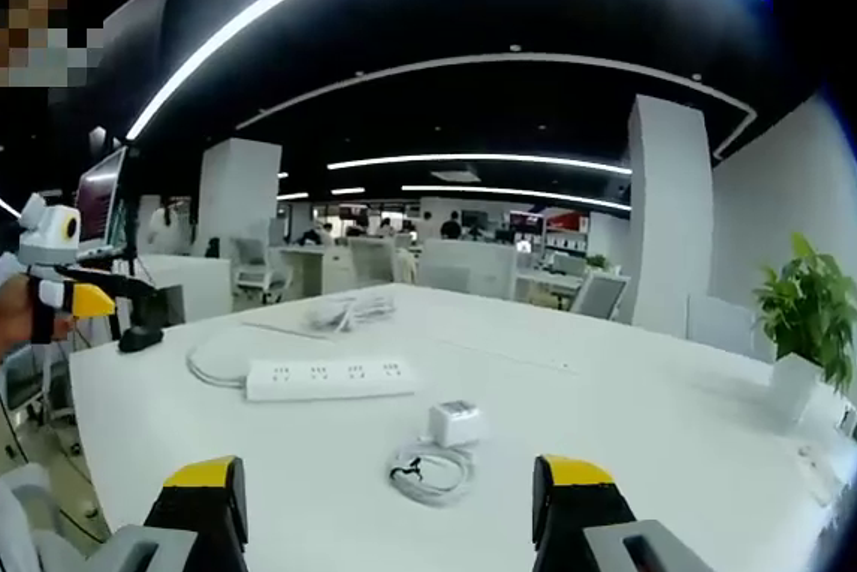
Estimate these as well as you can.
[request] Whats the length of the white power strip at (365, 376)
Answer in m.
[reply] 0.21 metres
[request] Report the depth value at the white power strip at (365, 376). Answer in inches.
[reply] 15 inches
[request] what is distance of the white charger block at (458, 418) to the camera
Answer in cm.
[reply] 28 centimetres
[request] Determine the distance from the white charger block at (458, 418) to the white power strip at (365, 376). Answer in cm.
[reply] 14 centimetres
